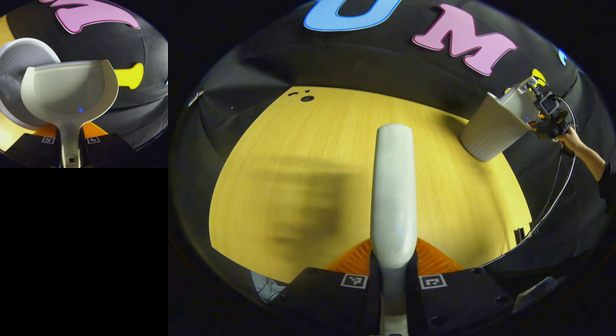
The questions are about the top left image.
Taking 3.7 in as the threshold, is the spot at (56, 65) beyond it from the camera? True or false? True.
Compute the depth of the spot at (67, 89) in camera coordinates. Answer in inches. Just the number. 6.3
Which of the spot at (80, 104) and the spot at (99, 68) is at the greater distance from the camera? spot at (99, 68)
